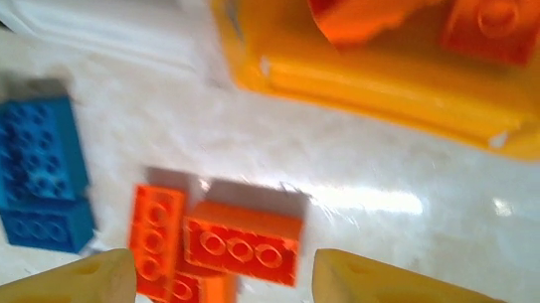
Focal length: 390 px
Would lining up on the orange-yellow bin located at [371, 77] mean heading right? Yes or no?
Yes.

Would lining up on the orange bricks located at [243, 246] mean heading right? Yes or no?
Yes.

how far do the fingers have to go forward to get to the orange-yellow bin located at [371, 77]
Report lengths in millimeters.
About 66 millimeters.

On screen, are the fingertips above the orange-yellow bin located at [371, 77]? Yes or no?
No.

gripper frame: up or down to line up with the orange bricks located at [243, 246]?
Down.

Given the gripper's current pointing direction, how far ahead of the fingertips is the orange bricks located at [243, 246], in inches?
About 3.8 inches.

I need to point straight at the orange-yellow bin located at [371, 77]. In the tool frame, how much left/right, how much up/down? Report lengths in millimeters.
Right: 54 millimeters, up: 24 millimeters.

